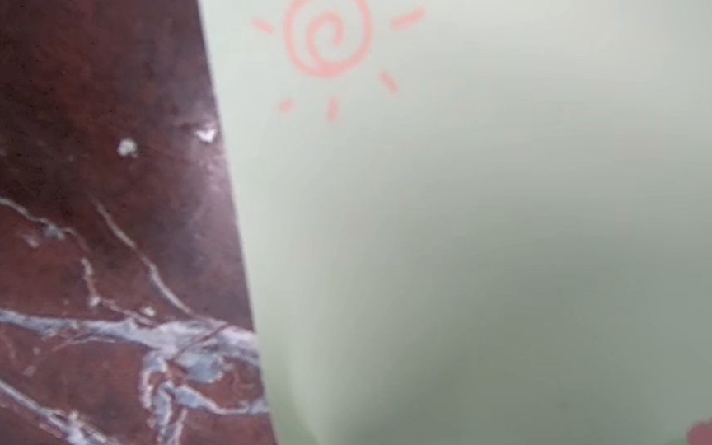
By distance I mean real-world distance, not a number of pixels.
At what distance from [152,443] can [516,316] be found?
8.9 centimetres

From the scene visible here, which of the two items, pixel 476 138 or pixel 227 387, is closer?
pixel 476 138

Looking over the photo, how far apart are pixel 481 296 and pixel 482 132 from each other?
23mm

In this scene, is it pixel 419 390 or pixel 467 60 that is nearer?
pixel 467 60

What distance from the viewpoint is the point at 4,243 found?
121 millimetres

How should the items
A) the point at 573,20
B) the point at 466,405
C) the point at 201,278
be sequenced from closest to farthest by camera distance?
the point at 573,20 → the point at 466,405 → the point at 201,278

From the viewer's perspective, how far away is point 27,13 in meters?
0.102

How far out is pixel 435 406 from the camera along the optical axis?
0.088 metres

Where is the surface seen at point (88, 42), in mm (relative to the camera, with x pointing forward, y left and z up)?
(100, 42, 27)

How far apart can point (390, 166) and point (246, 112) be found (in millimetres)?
21

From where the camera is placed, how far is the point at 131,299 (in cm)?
11.7

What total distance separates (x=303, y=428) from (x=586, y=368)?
0.160 feet

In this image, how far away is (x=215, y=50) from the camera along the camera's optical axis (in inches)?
3.10

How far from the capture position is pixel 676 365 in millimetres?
75

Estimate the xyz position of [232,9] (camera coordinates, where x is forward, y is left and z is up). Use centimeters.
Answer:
(7.5, 1.5, 2.5)

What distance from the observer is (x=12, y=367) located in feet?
0.435

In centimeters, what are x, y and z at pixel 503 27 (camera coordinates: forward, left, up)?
(6.5, -1.8, 2.2)

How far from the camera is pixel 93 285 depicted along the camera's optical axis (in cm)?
11.9

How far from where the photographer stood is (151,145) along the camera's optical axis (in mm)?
104

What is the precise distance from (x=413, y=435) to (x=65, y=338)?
0.075 meters

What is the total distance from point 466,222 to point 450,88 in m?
0.017

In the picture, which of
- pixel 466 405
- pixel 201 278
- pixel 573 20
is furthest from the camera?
pixel 201 278

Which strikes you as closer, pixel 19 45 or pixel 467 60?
pixel 467 60
